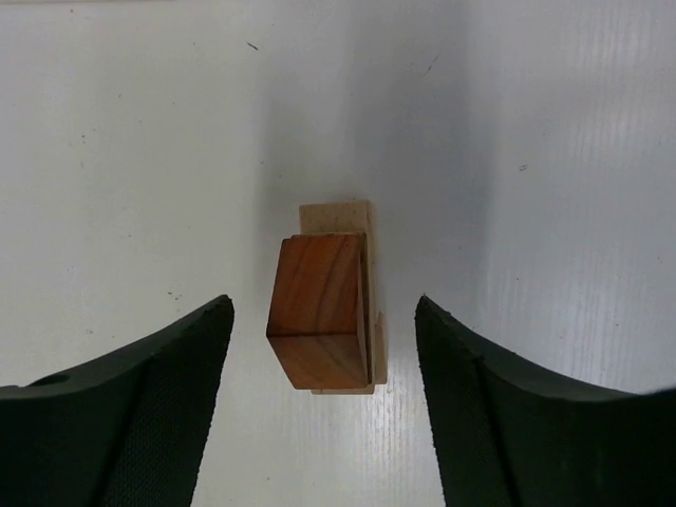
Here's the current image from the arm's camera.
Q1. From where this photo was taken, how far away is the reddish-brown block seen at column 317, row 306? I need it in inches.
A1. The distance between the lens and the reddish-brown block seen at column 317, row 306 is 5.7in.

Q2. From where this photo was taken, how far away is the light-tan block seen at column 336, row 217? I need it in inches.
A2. The distance between the lens and the light-tan block seen at column 336, row 217 is 7.3in.

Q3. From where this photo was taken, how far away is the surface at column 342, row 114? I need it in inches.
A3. The distance between the lens and the surface at column 342, row 114 is 8.8in.

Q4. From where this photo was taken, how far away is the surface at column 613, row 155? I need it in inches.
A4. The distance between the lens and the surface at column 613, row 155 is 8.2in.

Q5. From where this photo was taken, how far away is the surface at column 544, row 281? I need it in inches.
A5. The distance between the lens and the surface at column 544, row 281 is 8.6in.

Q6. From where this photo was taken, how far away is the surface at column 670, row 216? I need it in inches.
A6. The distance between the lens and the surface at column 670, row 216 is 8.2in.

